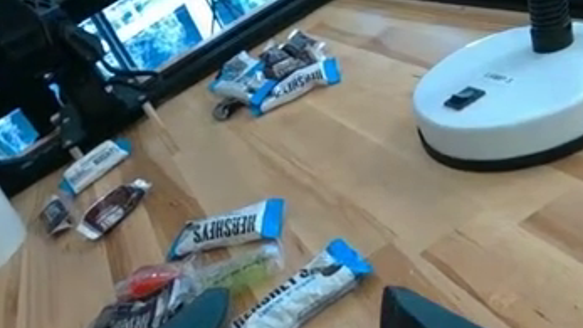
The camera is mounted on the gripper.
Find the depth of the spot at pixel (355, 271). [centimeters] Depth: 29.5 centimeters.
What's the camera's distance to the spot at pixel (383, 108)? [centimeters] 45.9 centimeters.
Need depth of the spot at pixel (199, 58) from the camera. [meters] It's roughly 0.771 meters from the lens.
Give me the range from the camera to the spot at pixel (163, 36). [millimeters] It's roughly 3509 millimeters from the lens.
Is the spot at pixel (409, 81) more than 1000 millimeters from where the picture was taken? nope
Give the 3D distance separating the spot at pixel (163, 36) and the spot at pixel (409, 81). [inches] Roughly 128.0 inches in a straight line.
